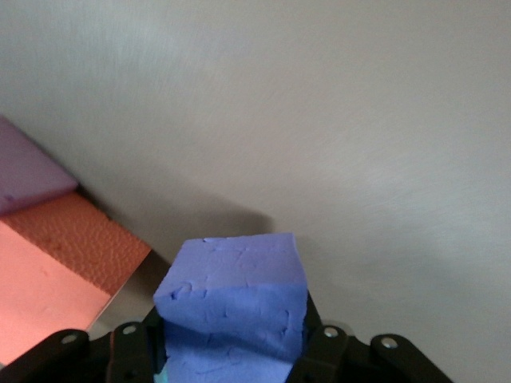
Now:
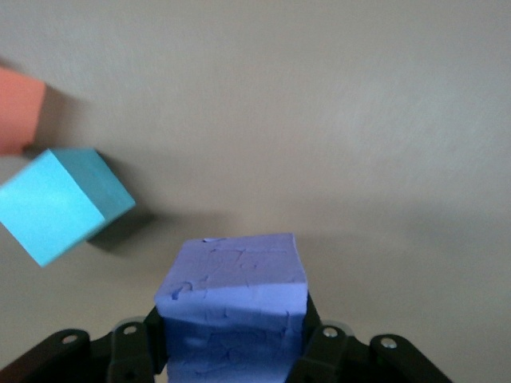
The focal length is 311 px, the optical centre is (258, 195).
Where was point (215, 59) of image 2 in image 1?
[361, 287]
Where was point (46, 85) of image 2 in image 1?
[151, 250]
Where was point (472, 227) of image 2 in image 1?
out of view
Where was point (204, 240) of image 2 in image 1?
moved
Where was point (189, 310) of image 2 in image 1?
moved
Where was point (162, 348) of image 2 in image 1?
on the gripper
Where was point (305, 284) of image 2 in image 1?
moved
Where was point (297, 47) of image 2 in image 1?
[456, 303]
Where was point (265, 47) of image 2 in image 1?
[422, 292]
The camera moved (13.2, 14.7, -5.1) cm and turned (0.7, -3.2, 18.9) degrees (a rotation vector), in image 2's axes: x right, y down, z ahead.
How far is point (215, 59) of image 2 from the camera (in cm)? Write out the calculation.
In image 1: (361, 287)
Lens distortion: small
Corrected for the turn = (361, 287) rotated by (-0.7, 3.2, -18.9) degrees = (406, 251)
Disparity in y = 251 - 59 = 192 px
Pixels from centre = 251 - 195 = 56 px
Depth = (focal length × move down - pixels from centre × move ahead) / disparity = (311 × 14.7 - 56 × (-5.1)) / 192 = (4571.7 - (-285.6)) / 192 = 4857.3 / 192 = 25.3 cm
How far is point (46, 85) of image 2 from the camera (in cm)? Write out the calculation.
In image 1: (151, 250)
Lens distortion: small
Corrected for the turn = (151, 250) rotated by (-0.7, 3.2, -18.9) degrees = (193, 281)
Disparity in y = 281 - 85 = 196 px
Pixels from centre = 281 - 195 = 86 px
Depth = (focal length × move down - pixels from centre × move ahead) / disparity = (311 × 14.7 - 86 × (-5.1)) / 196 = (4571.7 - (-438.6)) / 196 = 5010.3 / 196 = 25.6 cm
